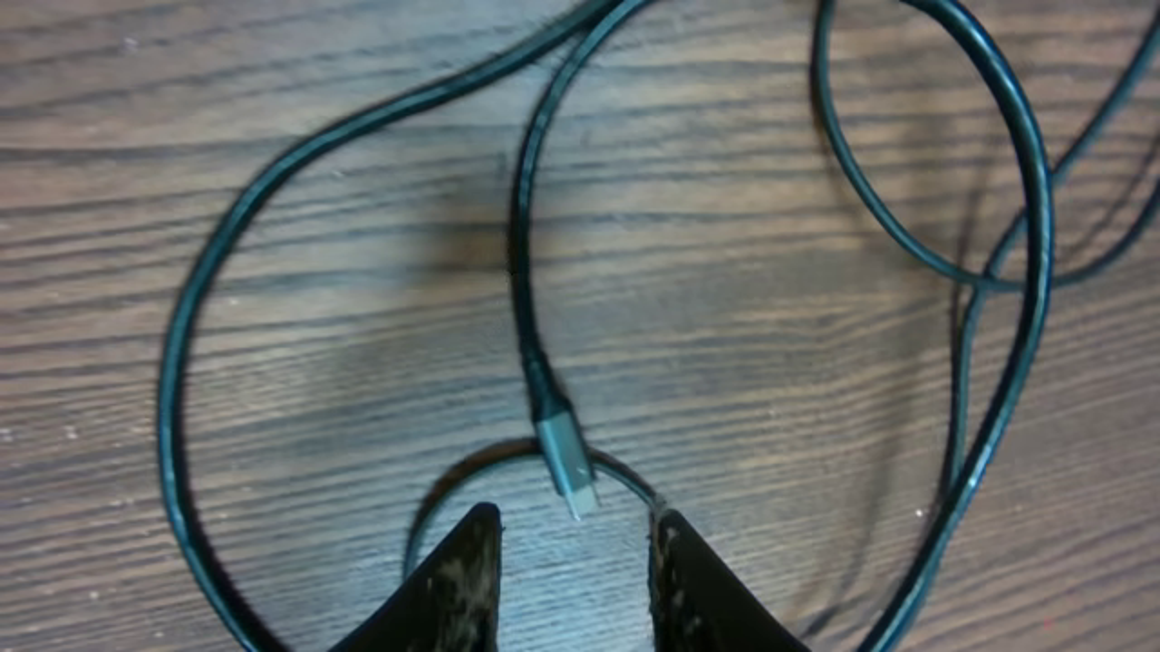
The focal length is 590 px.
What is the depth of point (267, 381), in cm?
14.0
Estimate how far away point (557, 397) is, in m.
0.150
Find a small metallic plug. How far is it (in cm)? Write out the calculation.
Position in the image: (557, 428)
Edge pixels: (553, 415), (586, 515)
Size in pixels = sqrt((586 - 553)^2 + (515 - 415)^2) = 105 px
Actual size ≈ 2.7 cm
Depth = focal length * actual size / size in pixels = 590 * 2.7 / 105 = 15.2 cm
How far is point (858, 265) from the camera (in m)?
0.160
